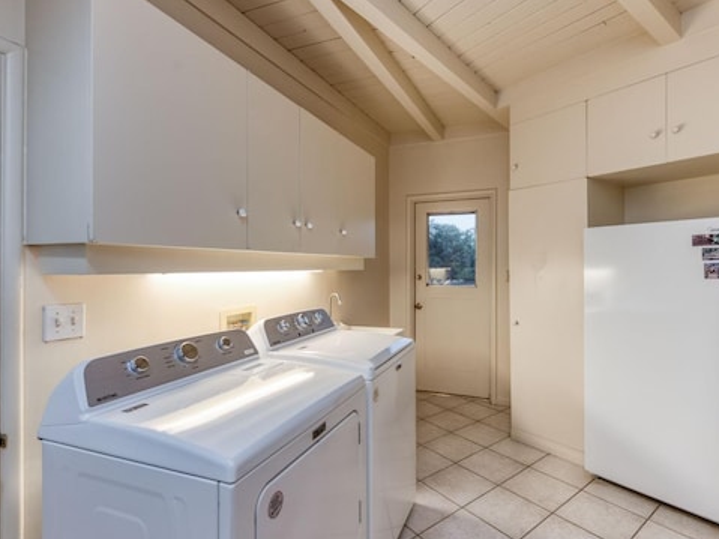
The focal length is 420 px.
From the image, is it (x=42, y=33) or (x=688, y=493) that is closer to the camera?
(x=42, y=33)

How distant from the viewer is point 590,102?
2.53 metres

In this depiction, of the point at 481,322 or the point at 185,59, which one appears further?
the point at 481,322

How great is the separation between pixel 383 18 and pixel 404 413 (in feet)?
6.28

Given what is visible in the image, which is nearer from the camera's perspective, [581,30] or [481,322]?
[581,30]

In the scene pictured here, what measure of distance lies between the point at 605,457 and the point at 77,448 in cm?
259

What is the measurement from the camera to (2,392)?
1.31 m

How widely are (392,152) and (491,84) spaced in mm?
1374

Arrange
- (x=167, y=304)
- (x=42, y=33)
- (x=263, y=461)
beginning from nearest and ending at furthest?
(x=263, y=461) < (x=42, y=33) < (x=167, y=304)

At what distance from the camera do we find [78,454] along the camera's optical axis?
3.62 feet

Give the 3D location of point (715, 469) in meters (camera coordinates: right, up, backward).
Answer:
(1.73, -0.97, -1.96)

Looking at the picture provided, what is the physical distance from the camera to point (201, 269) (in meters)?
1.60

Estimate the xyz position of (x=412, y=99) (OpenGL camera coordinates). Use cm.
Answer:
(40, 127, -305)

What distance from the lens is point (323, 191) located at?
86.9 inches

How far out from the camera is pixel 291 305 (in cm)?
258

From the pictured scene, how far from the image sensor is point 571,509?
221 cm

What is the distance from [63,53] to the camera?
1216 millimetres

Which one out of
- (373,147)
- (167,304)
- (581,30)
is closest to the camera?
(167,304)

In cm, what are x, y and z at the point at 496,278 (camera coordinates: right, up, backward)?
(126, -8, -377)

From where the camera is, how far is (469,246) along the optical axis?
3958 mm

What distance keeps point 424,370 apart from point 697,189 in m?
2.69

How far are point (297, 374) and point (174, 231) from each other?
636mm

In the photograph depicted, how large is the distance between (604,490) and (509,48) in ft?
8.80
